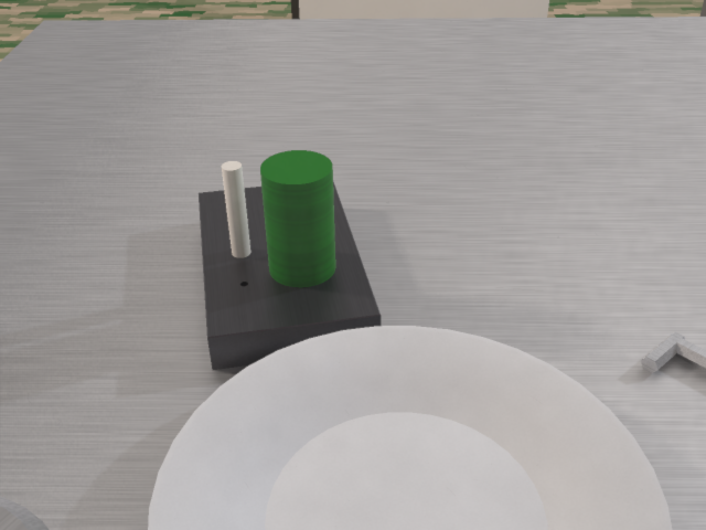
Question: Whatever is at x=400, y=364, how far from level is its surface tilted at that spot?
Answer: Around 22°.

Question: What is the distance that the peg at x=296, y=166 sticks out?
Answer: Around 5.8cm.

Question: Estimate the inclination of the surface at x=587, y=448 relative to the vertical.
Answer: Around 68°.

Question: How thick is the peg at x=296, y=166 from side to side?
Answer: Around 3.4cm.

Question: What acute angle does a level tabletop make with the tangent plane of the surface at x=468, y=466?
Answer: Around 0°.

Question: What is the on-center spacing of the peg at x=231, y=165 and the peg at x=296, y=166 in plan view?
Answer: Around 3.6cm.

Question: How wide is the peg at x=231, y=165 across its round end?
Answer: Around 1.0cm.

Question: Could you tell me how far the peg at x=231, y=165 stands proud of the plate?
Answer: Around 5.1cm.

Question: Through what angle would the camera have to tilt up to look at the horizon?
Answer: Around 35°.

